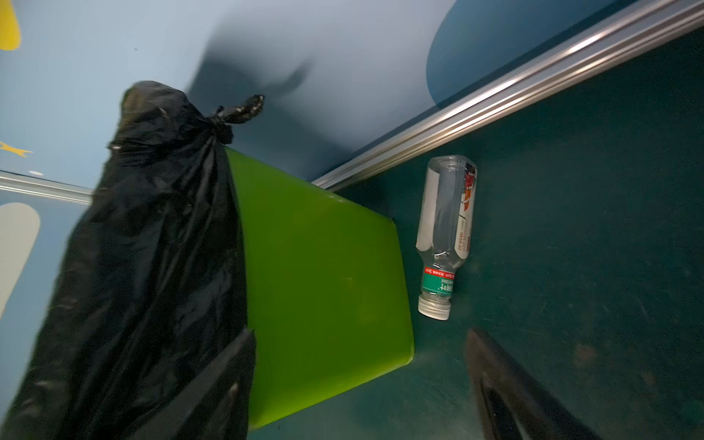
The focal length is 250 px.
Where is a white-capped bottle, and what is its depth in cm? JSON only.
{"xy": [451, 178], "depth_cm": 33.2}
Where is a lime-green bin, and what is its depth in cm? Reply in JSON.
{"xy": [328, 312], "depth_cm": 27.9}
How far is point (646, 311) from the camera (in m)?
0.23
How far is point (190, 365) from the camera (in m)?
0.17
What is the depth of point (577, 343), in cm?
25.2
